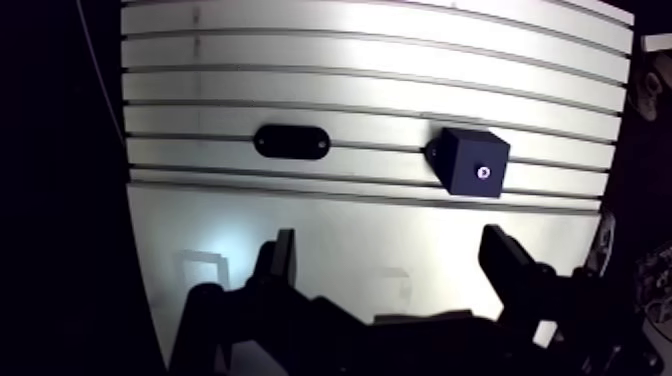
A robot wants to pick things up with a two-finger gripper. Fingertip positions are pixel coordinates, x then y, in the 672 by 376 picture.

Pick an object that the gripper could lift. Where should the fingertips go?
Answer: [[286, 120], [287, 163]]

